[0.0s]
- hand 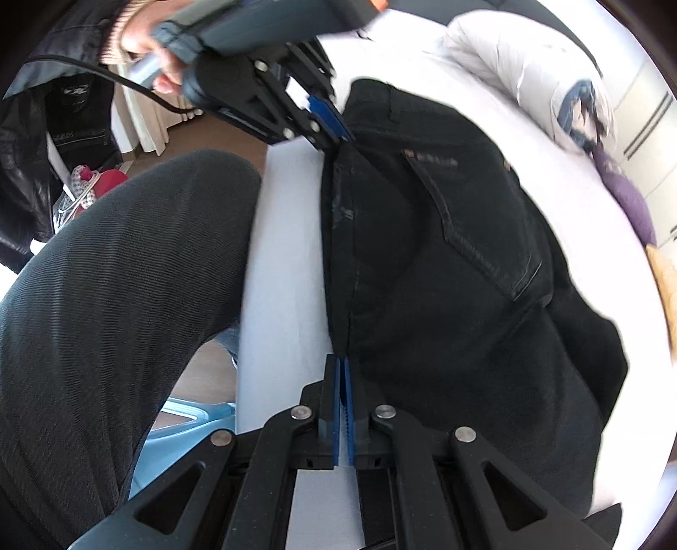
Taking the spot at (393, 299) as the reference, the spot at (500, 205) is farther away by 5.1 centimetres.
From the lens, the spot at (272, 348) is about 13.4 centimetres away.
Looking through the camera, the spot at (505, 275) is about 17.3 centimetres away.
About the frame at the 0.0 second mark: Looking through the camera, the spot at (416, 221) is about 18.2 centimetres away.
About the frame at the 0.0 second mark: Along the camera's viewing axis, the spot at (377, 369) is 13.6 centimetres out.
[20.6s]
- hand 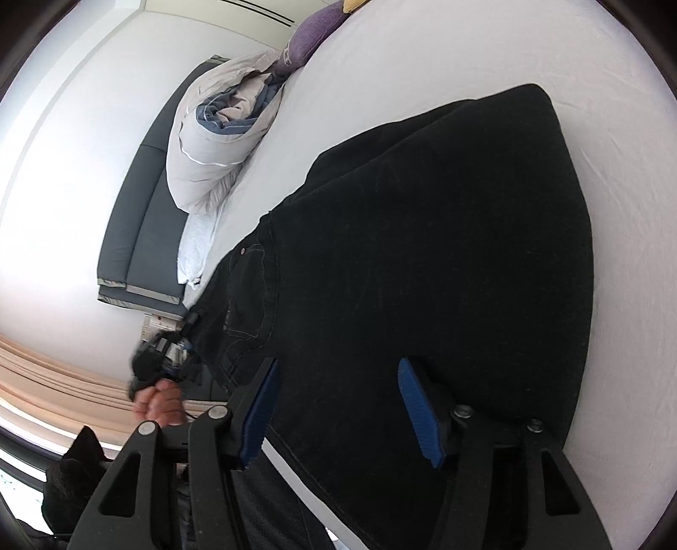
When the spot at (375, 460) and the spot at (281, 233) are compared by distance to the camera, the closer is the spot at (375, 460).
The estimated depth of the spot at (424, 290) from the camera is 11.7 centimetres.
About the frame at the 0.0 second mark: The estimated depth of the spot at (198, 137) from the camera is 96.2 centimetres.
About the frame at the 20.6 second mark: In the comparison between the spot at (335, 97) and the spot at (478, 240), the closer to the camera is the spot at (478, 240).
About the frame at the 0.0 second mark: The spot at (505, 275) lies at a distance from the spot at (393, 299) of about 10.3 centimetres.
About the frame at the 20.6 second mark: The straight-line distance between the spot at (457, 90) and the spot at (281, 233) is 20.4 centimetres.
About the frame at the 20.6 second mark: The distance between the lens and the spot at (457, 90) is 14.8 centimetres.
